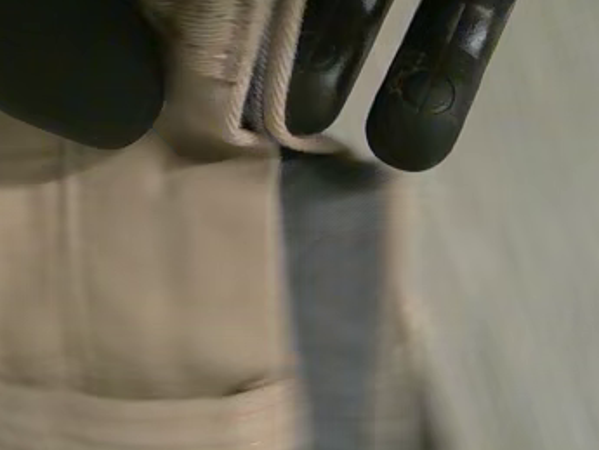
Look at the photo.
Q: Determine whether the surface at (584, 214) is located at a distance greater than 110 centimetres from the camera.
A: nope
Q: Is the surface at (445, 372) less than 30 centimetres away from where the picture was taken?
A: nope
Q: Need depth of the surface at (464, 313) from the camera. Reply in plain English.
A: Roughly 61.6 centimetres from the viewpoint.
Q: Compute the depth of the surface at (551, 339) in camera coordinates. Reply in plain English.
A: Estimated at 59.4 centimetres.
